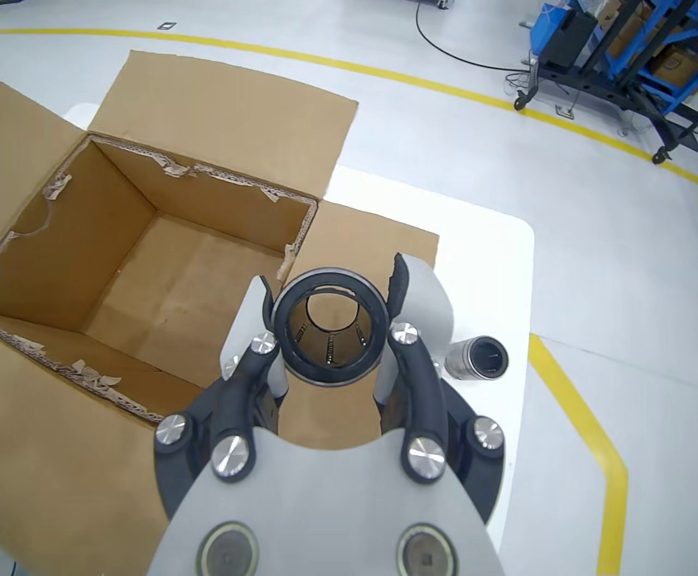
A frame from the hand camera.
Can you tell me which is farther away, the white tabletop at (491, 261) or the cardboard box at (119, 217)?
The white tabletop.
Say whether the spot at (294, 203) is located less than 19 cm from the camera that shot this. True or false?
False.
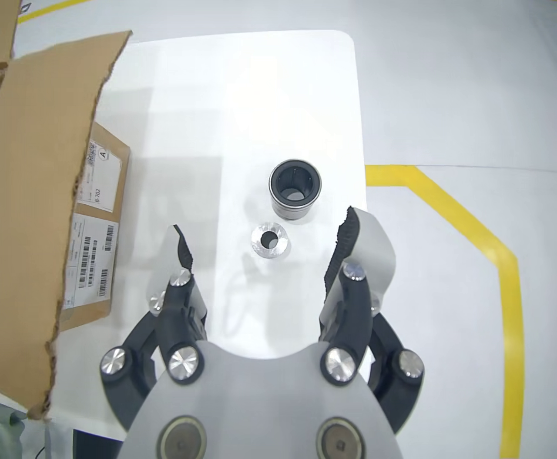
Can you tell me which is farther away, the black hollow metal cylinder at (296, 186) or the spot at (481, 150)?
The spot at (481, 150).
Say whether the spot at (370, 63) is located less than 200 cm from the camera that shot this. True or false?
True.
